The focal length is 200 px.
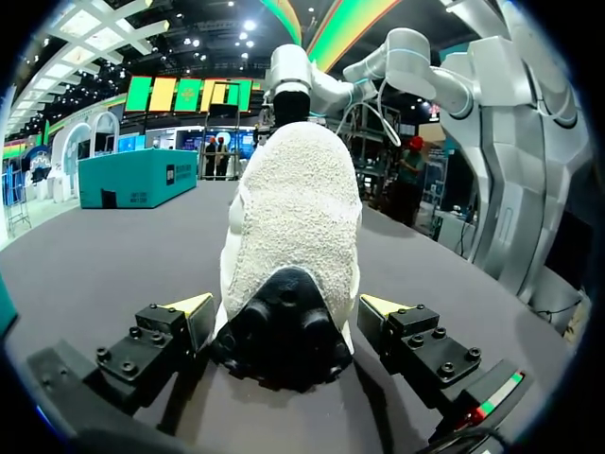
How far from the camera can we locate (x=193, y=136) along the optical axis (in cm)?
464.3

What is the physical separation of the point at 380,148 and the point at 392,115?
22.08 inches

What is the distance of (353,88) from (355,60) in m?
5.700

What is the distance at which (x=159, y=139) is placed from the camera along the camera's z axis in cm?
424.2

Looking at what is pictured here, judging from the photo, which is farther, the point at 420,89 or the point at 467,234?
the point at 467,234

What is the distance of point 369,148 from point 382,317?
3030 mm

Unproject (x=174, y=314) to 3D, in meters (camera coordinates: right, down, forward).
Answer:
(-0.049, 0.036, 0.064)

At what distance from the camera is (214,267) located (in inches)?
7.87

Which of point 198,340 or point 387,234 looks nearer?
point 198,340

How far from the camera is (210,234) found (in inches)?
11.27

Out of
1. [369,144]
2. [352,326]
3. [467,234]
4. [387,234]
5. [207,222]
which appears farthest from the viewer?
[369,144]

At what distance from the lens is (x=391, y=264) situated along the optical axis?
0.244 metres

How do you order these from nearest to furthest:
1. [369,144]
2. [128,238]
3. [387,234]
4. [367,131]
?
[128,238]
[387,234]
[367,131]
[369,144]

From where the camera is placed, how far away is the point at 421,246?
12.73 inches

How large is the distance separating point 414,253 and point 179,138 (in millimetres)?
5967

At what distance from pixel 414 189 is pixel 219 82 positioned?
9.568 feet

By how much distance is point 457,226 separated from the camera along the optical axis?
874 millimetres

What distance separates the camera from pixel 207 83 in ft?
13.405

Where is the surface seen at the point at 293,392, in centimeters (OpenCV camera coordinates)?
(-0.1, 9.0, 8.2)

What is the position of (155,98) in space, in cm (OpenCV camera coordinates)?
(-375.8, -341.5, 353.9)

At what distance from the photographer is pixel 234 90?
230.1cm

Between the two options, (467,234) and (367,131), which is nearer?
(467,234)

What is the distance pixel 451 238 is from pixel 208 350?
4.175ft
